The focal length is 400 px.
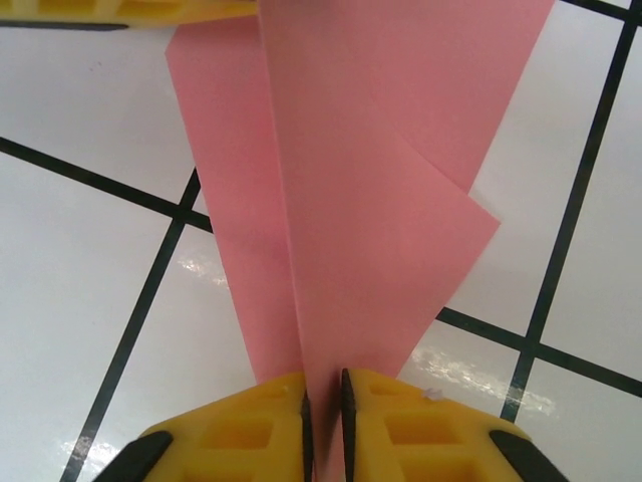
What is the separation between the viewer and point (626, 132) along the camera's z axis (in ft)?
0.361

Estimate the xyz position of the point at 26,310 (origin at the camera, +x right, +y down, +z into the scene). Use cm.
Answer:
(-8.0, 1.8, 10.6)

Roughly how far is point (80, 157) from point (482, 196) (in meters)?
0.113

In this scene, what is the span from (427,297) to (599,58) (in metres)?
0.086

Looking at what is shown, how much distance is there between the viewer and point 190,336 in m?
0.105

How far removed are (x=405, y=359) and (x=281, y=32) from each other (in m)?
0.093

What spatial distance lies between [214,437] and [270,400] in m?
0.012

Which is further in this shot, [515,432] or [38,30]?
[38,30]

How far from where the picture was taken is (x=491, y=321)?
4.11 inches

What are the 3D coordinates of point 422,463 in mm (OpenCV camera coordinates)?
(15, 31, 56)

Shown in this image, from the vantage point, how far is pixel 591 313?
0.342 feet

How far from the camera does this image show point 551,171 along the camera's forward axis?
0.109m

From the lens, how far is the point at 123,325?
0.346 feet

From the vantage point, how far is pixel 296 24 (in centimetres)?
10.6

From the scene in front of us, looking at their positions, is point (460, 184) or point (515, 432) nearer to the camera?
point (515, 432)

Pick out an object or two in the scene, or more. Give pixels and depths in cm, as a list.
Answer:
- thin salmon-pink paper sheet (352, 201): 10.3 cm

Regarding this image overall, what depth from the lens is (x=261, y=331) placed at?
0.340 feet
